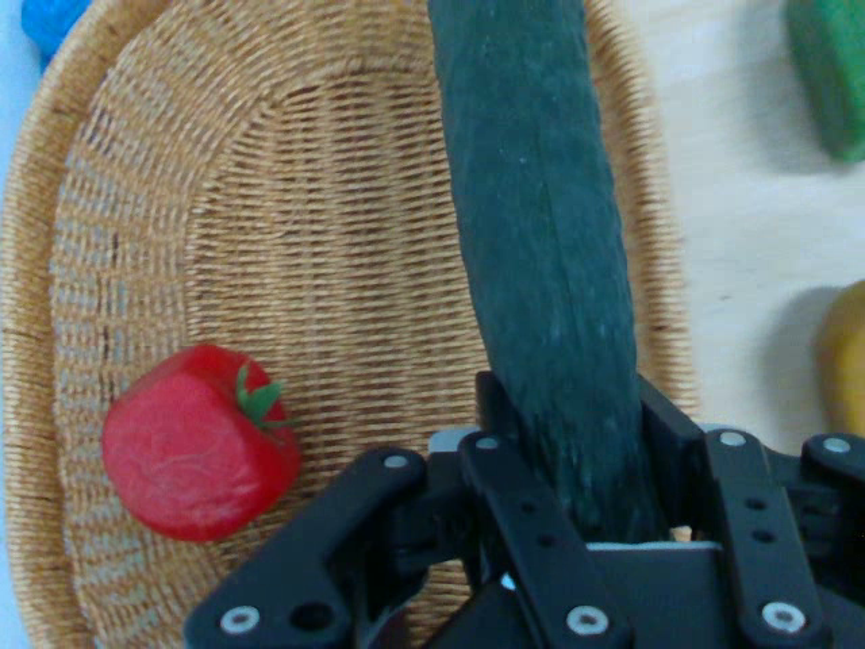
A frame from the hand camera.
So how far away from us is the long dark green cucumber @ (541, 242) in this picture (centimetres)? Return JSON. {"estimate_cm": 15.9}
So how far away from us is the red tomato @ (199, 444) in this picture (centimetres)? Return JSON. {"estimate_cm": 30.6}
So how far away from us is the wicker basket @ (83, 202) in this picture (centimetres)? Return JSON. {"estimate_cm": 36.8}
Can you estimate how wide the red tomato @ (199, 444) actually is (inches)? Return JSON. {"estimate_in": 2.9}
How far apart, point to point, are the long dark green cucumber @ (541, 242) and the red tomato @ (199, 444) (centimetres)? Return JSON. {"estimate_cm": 19.2}
